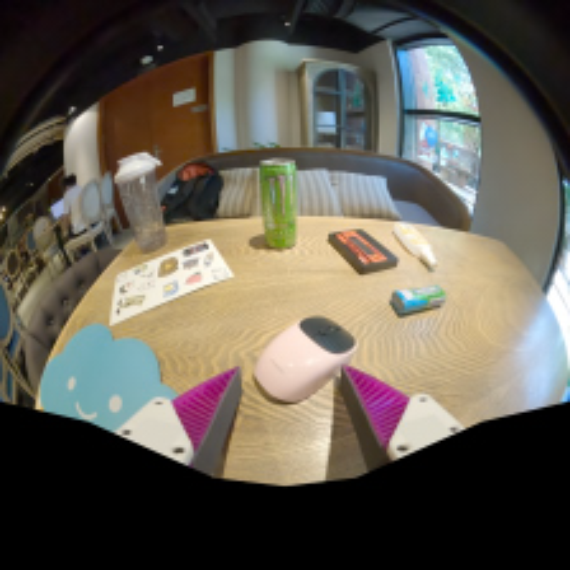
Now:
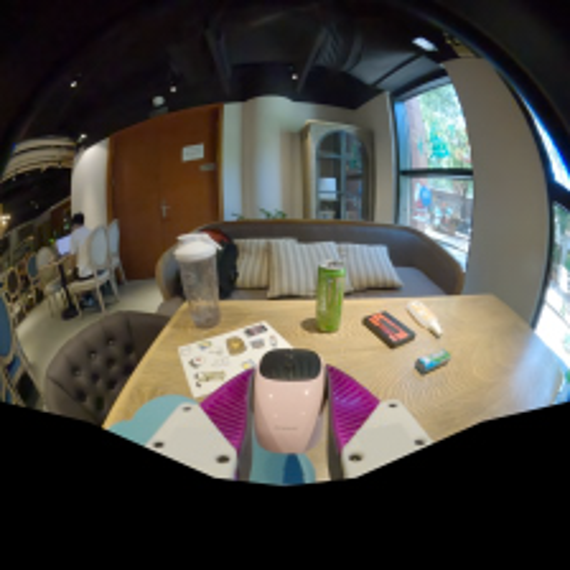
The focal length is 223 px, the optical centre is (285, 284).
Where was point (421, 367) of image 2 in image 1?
[398, 305]
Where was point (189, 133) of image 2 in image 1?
[180, 80]
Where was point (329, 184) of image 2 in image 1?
[328, 118]
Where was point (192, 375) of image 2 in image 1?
[116, 301]
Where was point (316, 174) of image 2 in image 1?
[314, 108]
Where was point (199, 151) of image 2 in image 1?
[191, 95]
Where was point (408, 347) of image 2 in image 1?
[385, 275]
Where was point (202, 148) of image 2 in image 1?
[193, 92]
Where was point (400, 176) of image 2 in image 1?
[405, 115]
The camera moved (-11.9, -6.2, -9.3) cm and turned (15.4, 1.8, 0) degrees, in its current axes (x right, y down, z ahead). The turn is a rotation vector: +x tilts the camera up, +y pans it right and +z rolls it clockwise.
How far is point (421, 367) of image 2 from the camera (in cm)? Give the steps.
Same point in image 1: (398, 305)
Lens distortion: too large to triangulate
Depth ≈ 33.8 cm
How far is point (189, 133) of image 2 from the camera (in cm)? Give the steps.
Same point in image 1: (180, 80)
Lens distortion: too large to triangulate
Depth ≈ 228.7 cm
